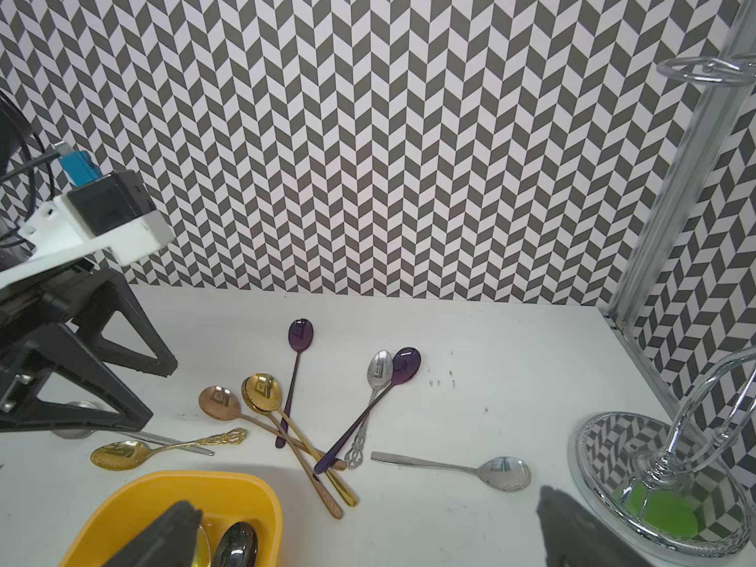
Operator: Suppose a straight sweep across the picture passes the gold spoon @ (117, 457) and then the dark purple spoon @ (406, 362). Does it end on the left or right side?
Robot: right
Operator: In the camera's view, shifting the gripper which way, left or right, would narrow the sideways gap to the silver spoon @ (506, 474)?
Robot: right
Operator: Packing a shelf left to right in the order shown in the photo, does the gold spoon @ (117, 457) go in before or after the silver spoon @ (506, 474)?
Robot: before
